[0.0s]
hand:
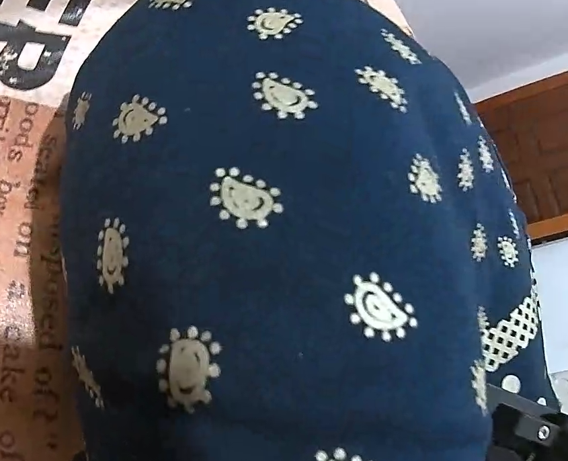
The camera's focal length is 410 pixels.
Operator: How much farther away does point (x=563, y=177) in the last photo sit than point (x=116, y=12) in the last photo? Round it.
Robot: About 149 cm
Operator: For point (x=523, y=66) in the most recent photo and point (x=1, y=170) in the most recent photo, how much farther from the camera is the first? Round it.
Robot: About 169 cm
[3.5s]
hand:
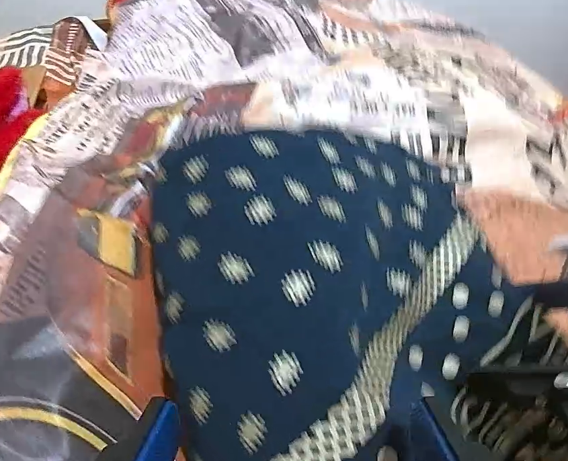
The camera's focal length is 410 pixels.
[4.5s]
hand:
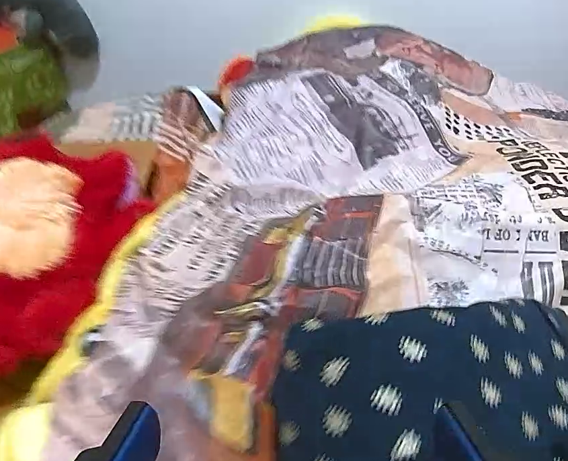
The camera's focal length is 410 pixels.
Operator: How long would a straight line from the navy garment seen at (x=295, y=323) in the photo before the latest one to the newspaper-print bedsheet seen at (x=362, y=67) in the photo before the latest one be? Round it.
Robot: About 39 cm
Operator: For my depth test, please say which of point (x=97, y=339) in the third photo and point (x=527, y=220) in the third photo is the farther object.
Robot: Point (x=527, y=220) in the third photo
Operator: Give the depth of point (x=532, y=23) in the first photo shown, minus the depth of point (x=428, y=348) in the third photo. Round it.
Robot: 132 cm
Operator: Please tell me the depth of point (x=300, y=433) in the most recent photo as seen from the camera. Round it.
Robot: About 16 cm
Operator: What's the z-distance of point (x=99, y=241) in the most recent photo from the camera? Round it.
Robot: About 37 cm
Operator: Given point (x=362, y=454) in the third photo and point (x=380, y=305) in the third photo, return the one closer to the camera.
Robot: Point (x=362, y=454) in the third photo
